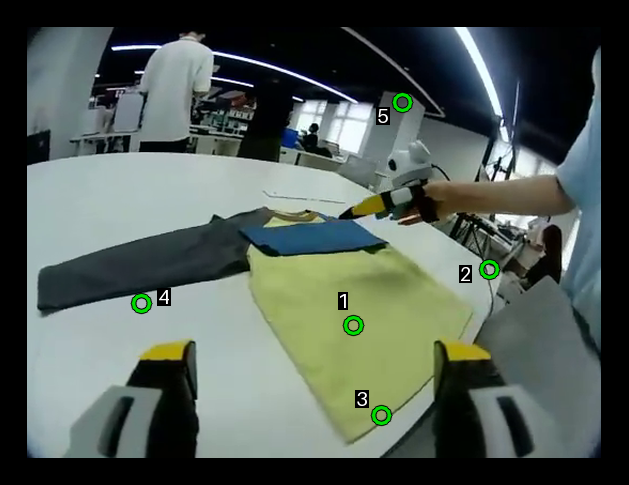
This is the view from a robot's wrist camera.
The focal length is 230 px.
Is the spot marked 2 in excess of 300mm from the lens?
yes
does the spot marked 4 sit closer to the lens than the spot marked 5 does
yes
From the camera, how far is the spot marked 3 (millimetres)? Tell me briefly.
Depth: 150mm.
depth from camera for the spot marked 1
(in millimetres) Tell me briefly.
Roughly 250mm.
